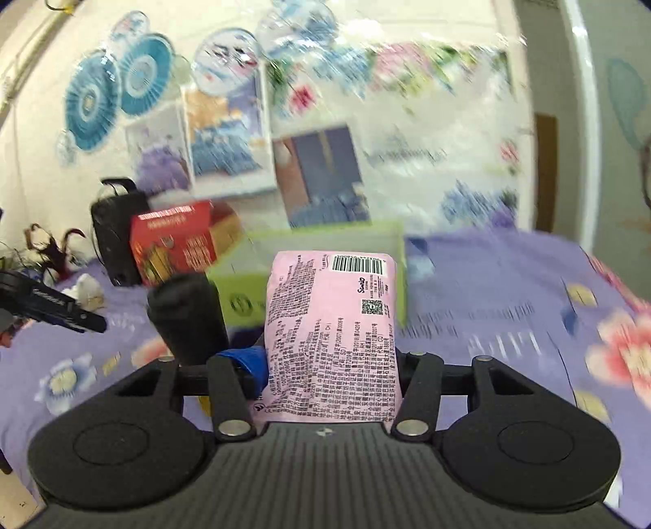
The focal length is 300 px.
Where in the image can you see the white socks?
(88,289)

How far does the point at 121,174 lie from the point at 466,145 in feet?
2.714

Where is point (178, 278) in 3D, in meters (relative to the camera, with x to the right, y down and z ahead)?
(-0.169, 0.015, 0.322)

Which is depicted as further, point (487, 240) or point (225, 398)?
point (487, 240)

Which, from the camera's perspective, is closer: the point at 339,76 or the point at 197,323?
the point at 197,323

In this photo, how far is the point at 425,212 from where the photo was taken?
0.548m

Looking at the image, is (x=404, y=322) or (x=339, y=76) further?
(x=339, y=76)

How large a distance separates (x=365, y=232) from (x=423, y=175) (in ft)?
0.540

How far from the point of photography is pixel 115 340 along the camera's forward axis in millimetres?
415

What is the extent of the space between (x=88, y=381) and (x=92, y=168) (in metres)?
0.672

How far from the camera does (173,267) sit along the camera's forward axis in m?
0.575

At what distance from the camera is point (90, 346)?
400 millimetres

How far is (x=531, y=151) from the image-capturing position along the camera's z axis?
1.503 ft

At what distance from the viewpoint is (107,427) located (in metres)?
0.046

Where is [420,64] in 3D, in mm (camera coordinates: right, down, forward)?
(170, -360, 439)

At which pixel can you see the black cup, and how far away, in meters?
(187,318), 0.275 meters

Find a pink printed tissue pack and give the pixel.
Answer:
(332, 326)

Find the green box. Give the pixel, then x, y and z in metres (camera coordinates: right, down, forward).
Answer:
(236,289), at (-0.121, 0.033, 0.402)

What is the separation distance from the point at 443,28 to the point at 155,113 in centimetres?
65.4

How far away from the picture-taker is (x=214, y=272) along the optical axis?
16.98 inches

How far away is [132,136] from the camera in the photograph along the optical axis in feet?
2.002
